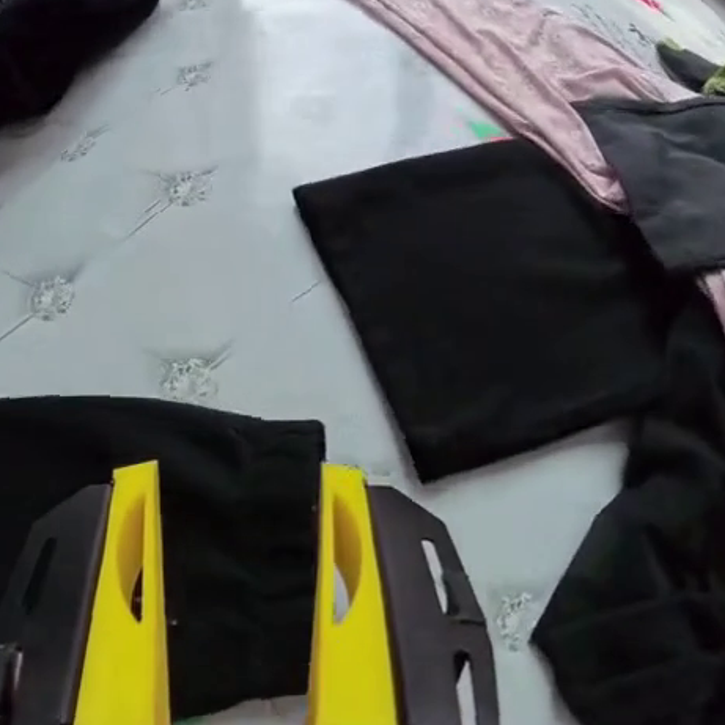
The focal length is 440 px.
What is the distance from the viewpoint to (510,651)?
0.21 m

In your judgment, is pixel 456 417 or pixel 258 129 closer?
pixel 456 417

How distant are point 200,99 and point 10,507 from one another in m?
0.33

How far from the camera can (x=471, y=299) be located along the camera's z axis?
26.6 centimetres

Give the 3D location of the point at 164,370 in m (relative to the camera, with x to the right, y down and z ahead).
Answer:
(-0.110, 0.001, 0.232)

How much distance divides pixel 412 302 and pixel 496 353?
0.05m

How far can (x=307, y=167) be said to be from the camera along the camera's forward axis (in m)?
0.29

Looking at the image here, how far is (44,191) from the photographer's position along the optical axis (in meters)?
0.27

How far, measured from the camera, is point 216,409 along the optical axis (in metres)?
0.23

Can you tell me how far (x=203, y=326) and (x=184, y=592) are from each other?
5.88 inches

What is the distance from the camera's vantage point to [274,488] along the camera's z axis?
0.677ft

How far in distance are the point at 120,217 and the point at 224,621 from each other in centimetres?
26.4

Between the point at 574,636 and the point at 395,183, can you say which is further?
the point at 395,183

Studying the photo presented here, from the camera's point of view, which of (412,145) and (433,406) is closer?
(433,406)

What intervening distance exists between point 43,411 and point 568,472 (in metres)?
0.31

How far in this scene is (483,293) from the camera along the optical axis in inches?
10.58

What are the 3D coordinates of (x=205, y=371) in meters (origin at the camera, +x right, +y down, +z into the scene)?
(-0.086, 0.003, 0.235)

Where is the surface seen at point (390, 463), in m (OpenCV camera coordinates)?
(0.016, 0.052, 0.233)

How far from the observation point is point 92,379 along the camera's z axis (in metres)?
0.22

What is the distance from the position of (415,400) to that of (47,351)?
0.22 metres

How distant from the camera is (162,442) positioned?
0.677 feet
